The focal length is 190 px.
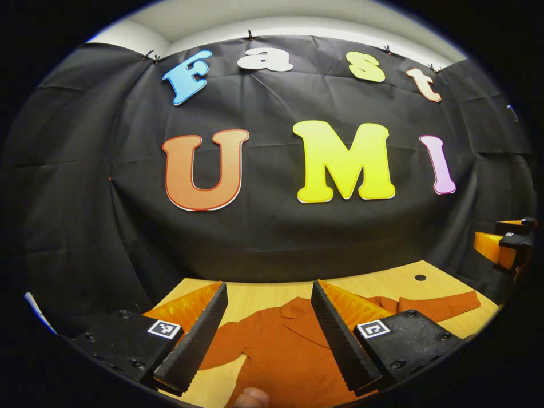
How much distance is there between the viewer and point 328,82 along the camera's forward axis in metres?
0.545

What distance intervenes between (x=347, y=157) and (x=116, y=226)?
0.886m

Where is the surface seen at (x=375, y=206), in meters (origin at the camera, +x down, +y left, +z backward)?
(0.006, -0.336, -0.528)

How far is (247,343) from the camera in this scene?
0.307 meters

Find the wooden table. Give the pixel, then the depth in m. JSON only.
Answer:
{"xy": [251, 293], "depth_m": 0.539}

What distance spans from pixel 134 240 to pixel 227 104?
0.670 meters

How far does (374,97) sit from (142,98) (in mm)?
995

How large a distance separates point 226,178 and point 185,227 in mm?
227

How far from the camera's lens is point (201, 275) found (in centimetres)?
60.8

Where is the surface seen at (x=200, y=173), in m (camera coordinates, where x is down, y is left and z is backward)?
(-0.113, 0.228, -0.546)

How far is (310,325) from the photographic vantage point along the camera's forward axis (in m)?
0.367

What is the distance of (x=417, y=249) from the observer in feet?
1.862

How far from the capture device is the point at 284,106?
548 mm

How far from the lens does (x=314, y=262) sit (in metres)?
0.572

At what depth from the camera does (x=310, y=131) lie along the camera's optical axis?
539 millimetres

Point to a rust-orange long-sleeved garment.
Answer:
(280, 351)
